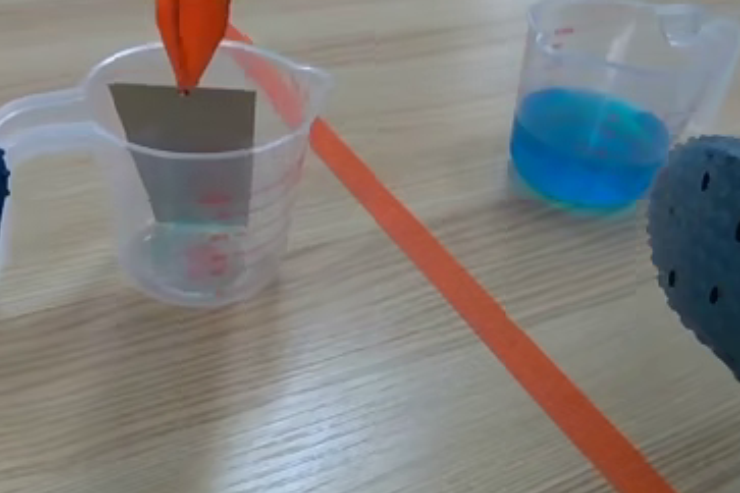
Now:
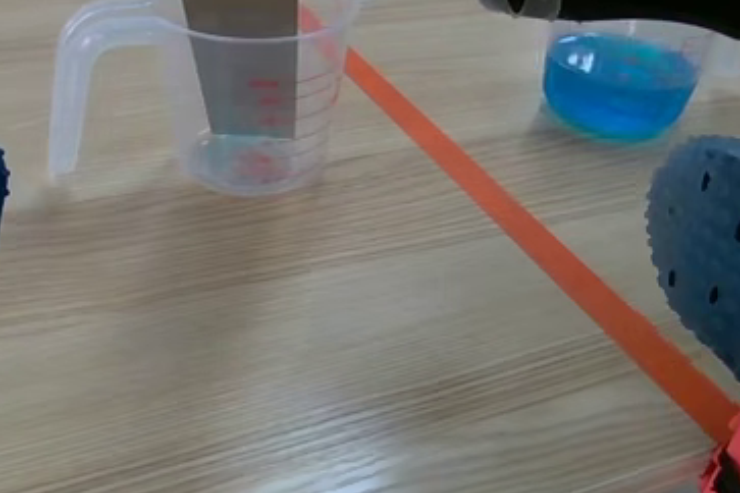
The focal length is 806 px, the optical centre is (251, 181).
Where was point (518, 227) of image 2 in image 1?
[495, 330]
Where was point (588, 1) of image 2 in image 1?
moved
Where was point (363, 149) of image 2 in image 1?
[324, 234]
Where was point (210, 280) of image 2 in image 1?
[161, 421]
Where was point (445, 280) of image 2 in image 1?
[421, 406]
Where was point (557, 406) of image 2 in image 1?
out of view
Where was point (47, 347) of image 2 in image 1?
out of view
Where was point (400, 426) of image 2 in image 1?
out of view
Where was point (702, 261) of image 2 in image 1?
on the gripper
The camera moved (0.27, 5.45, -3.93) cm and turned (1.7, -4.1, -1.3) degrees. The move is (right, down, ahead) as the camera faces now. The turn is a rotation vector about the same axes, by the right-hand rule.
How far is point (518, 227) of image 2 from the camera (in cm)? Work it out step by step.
Match in image 1: (495, 330)
Lens distortion: small
Corrected for the turn = (495, 330) rotated by (-1.7, 4.1, 1.3) degrees = (557, 365)
Shift in y = 365 - 227 = 138 px
Pixels from centre = 365 - 181 = 184 px
Depth = (focal length * move down - pixels from centre * move ahead) / shift = (806 * 5.45 - 184 * (-3.93)) / 138 = (4392.7 - (-723.12)) / 138 = 5115.82 / 138 = 37.1 cm
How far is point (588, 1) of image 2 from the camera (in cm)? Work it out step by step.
Match in image 1: it moved, so can't triangulate
Depth ≈ 25.1 cm
